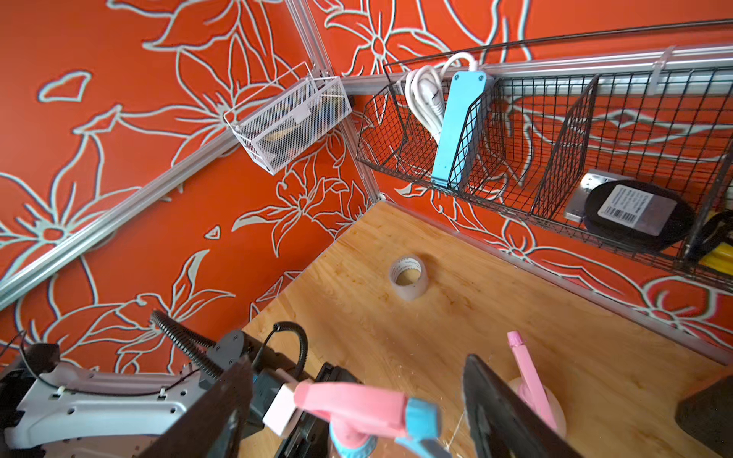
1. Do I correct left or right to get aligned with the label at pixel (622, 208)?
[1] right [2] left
1
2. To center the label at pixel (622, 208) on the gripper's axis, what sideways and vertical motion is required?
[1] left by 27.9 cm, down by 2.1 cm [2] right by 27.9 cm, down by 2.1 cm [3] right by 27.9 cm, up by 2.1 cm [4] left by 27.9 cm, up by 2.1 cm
2
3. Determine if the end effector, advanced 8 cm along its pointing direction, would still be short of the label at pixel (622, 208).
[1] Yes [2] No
1
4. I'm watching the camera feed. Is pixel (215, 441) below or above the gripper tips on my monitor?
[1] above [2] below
2
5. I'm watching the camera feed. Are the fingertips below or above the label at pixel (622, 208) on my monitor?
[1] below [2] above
1
